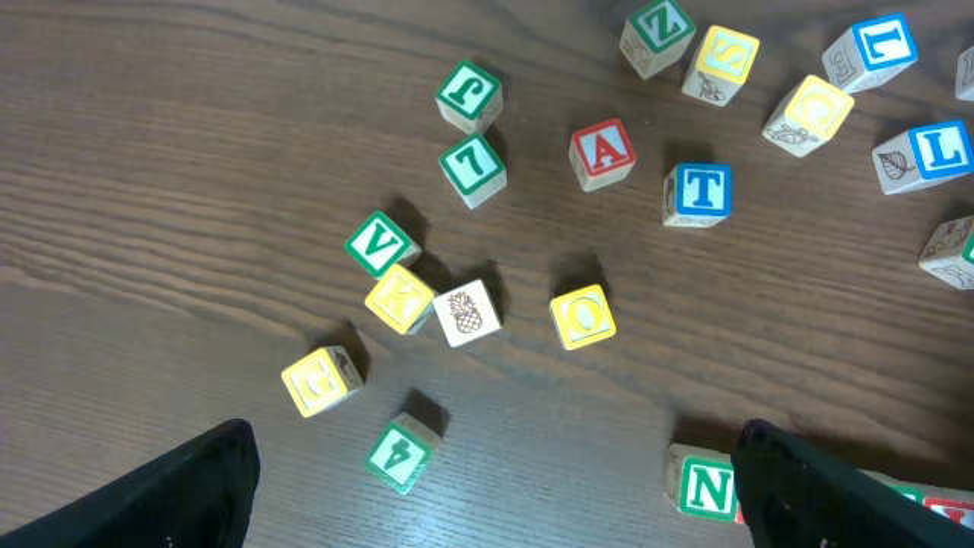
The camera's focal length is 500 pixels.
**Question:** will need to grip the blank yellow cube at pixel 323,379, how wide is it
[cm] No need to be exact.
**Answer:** It measures about 4 cm.

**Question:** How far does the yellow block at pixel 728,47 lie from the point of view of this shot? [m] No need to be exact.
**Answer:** Maybe 0.29 m.

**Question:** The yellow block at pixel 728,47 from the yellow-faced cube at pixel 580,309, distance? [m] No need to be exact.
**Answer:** That's roughly 0.18 m.

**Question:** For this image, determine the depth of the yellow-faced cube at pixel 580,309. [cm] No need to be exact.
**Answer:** I'd estimate 27 cm.

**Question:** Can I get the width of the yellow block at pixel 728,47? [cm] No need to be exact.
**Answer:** 3 cm or so.

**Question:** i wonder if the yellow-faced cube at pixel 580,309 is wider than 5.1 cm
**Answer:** no

